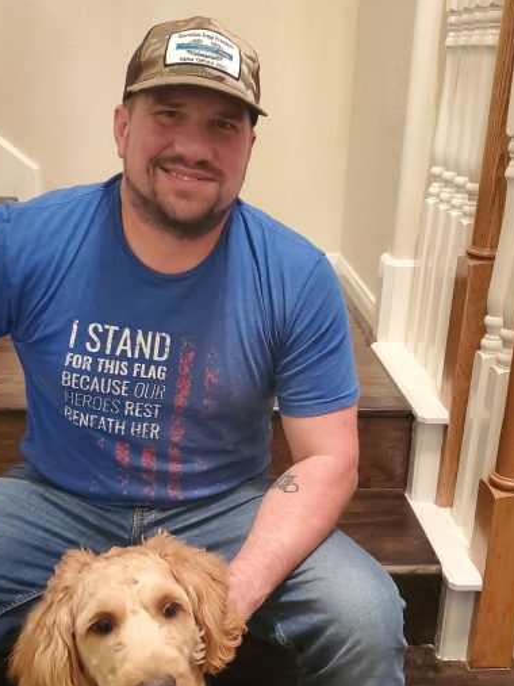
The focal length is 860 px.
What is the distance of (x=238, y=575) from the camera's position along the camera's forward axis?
122cm

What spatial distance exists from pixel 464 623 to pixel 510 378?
52 cm

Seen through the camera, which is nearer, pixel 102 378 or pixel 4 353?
pixel 102 378

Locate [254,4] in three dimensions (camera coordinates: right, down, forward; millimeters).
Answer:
(-7, -1052, 2749)

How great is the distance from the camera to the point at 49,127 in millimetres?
2796

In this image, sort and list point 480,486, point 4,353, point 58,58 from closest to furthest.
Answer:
1. point 480,486
2. point 4,353
3. point 58,58

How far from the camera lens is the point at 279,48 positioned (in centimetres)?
278

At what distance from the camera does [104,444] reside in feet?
4.54

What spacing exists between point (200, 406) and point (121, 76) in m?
1.72

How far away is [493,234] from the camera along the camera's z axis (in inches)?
68.1

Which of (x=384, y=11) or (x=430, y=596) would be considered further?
(x=384, y=11)

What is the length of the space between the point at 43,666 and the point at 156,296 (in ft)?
1.98

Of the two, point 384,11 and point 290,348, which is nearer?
point 290,348

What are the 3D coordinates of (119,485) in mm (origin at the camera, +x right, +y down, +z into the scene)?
(-228, 236, 1402)

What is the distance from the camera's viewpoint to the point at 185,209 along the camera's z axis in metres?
1.31

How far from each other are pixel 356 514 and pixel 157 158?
930 millimetres

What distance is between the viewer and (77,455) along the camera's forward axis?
4.60 ft

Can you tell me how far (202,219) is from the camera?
4.35ft

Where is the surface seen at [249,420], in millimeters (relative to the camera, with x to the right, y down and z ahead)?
(-13, 129, 1423)

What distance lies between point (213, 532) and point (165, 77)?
2.33ft

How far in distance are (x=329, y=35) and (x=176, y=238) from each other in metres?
1.66

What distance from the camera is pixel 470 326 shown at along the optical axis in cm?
177

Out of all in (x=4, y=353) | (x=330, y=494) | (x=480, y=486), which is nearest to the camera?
(x=330, y=494)
